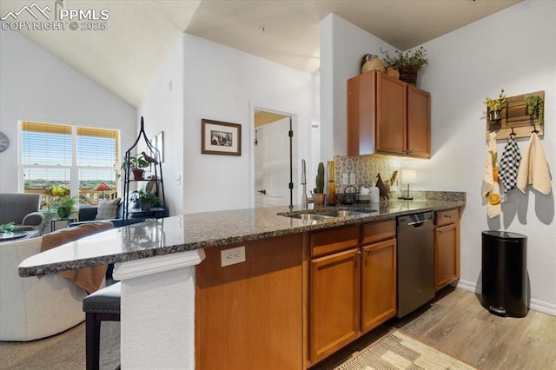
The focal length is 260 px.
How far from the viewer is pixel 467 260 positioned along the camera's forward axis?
9.41 feet

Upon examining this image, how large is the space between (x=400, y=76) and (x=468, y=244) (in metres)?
2.00

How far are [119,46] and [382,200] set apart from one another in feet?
14.0

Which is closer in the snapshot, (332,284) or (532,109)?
(332,284)

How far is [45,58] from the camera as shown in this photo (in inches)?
204

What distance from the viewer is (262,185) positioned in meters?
4.35

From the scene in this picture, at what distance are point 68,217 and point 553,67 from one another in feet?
22.2

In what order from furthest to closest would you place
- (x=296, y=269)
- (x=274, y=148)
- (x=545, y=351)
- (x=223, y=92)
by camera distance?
(x=274, y=148) > (x=223, y=92) > (x=545, y=351) > (x=296, y=269)

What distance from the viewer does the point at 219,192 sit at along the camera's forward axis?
3236 mm

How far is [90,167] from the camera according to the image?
573 centimetres

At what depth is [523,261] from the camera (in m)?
2.26

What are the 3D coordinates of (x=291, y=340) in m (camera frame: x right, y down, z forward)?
(0.07, 0.86, 1.46)

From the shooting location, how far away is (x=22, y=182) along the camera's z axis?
5.05 m

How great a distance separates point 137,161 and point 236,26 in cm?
211

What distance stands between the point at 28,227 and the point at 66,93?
3.05 meters

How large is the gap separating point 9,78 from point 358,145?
6.32m

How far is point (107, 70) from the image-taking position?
4906mm

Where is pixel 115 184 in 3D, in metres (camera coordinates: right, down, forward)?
(-3.68, -0.01, 6.00)

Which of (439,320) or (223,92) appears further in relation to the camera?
(223,92)

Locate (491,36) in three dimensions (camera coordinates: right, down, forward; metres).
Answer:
(2.18, -1.52, 2.70)

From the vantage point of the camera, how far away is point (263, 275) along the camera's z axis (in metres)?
1.36

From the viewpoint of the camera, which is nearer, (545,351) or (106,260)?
(106,260)

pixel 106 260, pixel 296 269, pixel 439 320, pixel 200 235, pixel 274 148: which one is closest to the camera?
pixel 106 260
